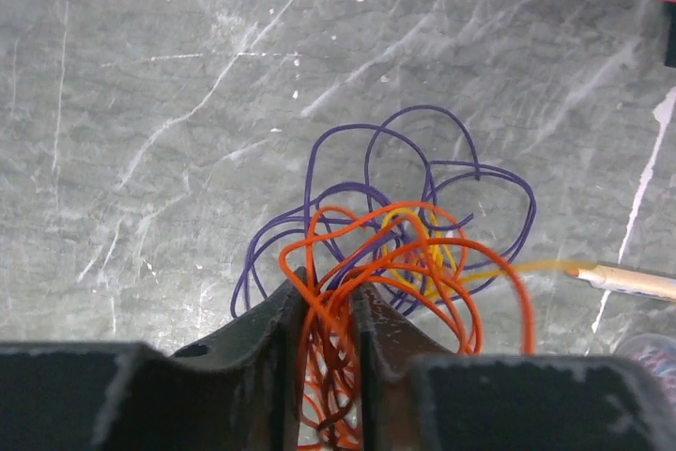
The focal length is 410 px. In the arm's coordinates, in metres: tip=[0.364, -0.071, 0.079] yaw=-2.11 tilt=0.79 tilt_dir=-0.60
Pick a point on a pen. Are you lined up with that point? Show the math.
Pen: at (655, 287)
Spot straight below the gripper: (329, 247)
Gap right in the picture ≈ 0.184 m
Gap up in the picture ≈ -0.021 m
Picture right, in the arm's axes = (cos(yaw), sin(yaw)) = (cos(-2.11), sin(-2.11)) = (-0.513, -0.858)
Picture up, in the arm's axes = (-sin(yaw), cos(yaw)) = (0.858, -0.513)
Move = gap right × picture right + gap up × picture up = 0.184 × (-0.513, -0.858) + (-0.021) × (0.858, -0.513) = (-0.112, -0.147) m
New position = tip + move = (0.364, -0.071) + (-0.112, -0.147) = (0.252, -0.218) m
Distance to move = √((-0.112)² + (-0.147)²) = 0.185 m
Lined up (within 0.02 m)? 0.185 ≥ 0.02, so no
